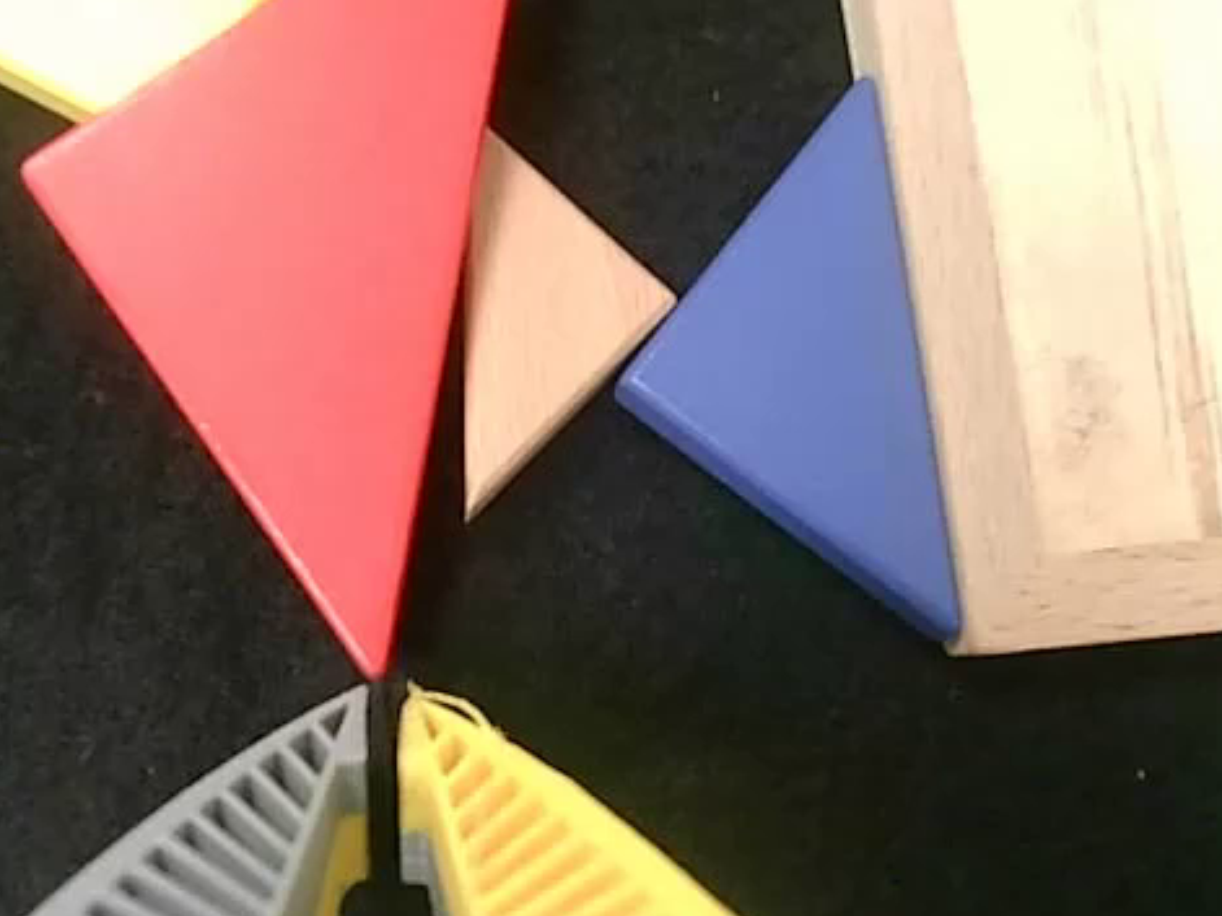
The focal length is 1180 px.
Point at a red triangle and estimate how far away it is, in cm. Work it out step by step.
Pixel: (265, 214)
Endpoints: (65, 238), (451, 306)
Size in pixels = sqrt((451 - 65)^2 + (306 - 238)^2) = 392 px
Actual size: about 4.2 cm
Distance = focal length * actual size / size in pixels = 1180 * 4.2 / 392 = 12.6 cm
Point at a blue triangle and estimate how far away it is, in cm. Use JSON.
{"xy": [784, 377], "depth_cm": 13.4}
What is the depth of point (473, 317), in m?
0.13
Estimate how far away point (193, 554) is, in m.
0.14
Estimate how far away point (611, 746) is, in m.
0.13
